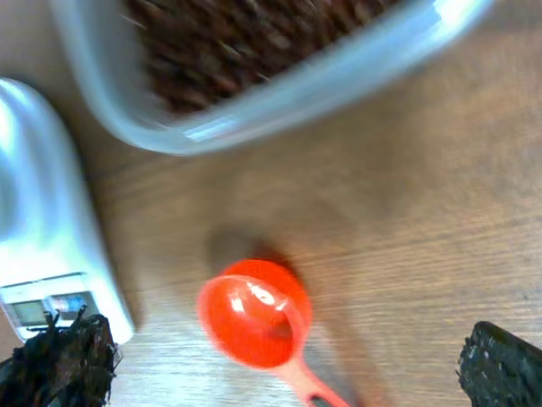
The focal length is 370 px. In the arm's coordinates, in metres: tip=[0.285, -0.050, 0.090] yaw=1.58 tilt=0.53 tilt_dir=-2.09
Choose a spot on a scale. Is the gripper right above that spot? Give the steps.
Scale: pixel (15, 210)
Spot straight below the gripper: (384, 243)
Error right in the picture ≈ -0.254 m
Error up in the picture ≈ -0.001 m
Picture right, in the arm's axes = (cos(yaw), sin(yaw)) = (cos(1.58), sin(1.58)) = (-0.009, 1.000)
Picture up, in the arm's axes = (-sin(yaw), cos(yaw)) = (-1.000, -0.009)
Move = error right · picture right + error up · picture up = -0.254 · (-0.009, 1.000) + (-0.001) · (-1.000, -0.009) = (0.003, -0.254) m
Goal = tip + move = (0.285, -0.050) + (0.003, -0.254) = (0.288, -0.304) m
Length of the move = √(0.003² + (-0.254)²) = 0.254 m
Lined up (within 0.02 m)? 0.254 ≥ 0.02, so no
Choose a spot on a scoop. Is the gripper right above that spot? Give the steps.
Scoop: pixel (253, 303)
Spot straight below the gripper: (384, 243)
Error right in the picture ≈ -0.067 m
Error up in the picture ≈ -0.039 m
Picture right, in the arm's axes = (cos(yaw), sin(yaw)) = (cos(1.58), sin(1.58)) = (-0.009, 1.000)
Picture up, in the arm's axes = (-sin(yaw), cos(yaw)) = (-1.000, -0.009)
Move = error right · picture right + error up · picture up = -0.067 · (-0.009, 1.000) + (-0.039) · (-1.000, -0.009) = (0.040, -0.067) m
Goal = tip + move = (0.285, -0.050) + (0.040, -0.067) = (0.325, -0.117) m
Length of the move = √(0.040² + (-0.067)²) = 0.078 m
Lined up (within 0.02 m)? 0.078 ≥ 0.02, so no
